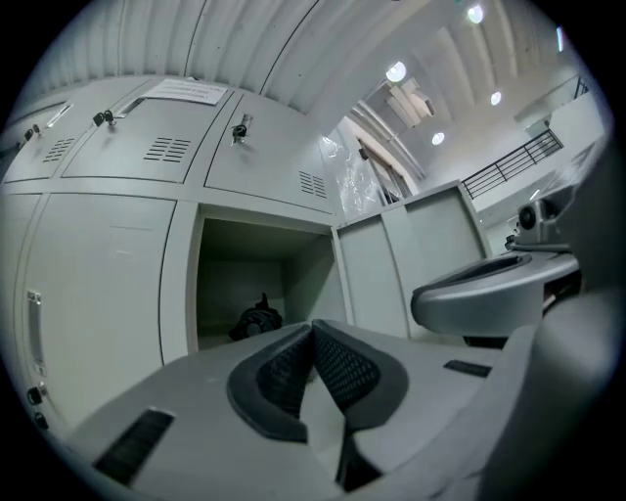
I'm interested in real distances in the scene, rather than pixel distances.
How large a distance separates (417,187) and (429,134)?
218.1 centimetres

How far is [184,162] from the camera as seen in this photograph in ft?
0.54

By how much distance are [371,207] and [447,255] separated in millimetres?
490

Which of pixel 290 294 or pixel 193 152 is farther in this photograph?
pixel 290 294

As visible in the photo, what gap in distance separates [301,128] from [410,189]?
246.83 inches

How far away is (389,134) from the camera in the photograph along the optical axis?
3.69 meters

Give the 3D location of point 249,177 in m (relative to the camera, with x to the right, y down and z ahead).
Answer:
(-0.105, -0.121, 0.225)

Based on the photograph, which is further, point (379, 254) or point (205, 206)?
point (379, 254)

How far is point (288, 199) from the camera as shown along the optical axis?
0.841ft

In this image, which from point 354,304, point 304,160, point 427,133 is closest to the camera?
point 354,304

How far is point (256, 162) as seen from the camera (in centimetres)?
24.3

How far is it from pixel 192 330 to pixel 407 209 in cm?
35.6

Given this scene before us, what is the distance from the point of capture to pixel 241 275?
0.52m

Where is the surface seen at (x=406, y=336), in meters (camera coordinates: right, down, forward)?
(0.150, 0.139, 0.192)

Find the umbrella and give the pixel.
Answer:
(255, 319)

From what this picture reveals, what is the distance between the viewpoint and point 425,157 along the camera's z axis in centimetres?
436.9

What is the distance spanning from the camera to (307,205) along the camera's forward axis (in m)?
0.28

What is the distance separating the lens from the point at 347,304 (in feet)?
0.82
